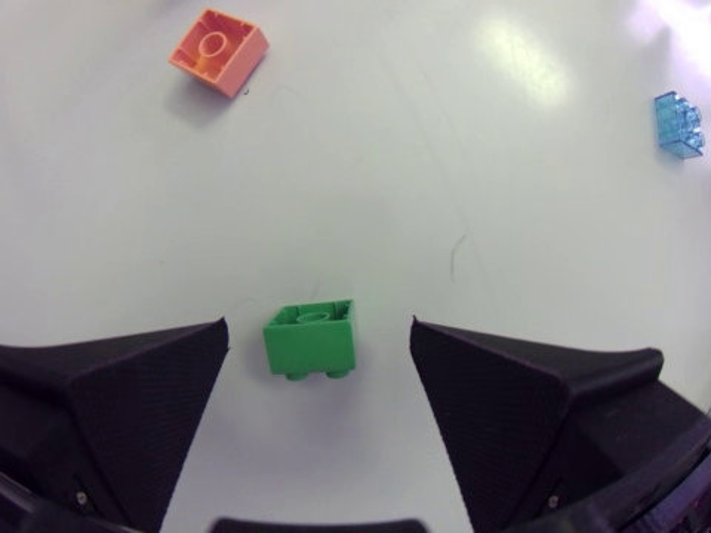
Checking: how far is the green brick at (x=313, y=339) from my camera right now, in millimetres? About 115 millimetres
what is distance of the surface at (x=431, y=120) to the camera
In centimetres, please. About 13.3 centimetres
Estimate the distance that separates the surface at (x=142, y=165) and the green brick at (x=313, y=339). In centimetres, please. About 12.2 centimetres
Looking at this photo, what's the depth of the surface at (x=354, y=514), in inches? About 6.5 inches
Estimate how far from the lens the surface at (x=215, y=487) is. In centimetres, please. About 16.6 centimetres
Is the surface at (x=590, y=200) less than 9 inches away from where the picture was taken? Yes
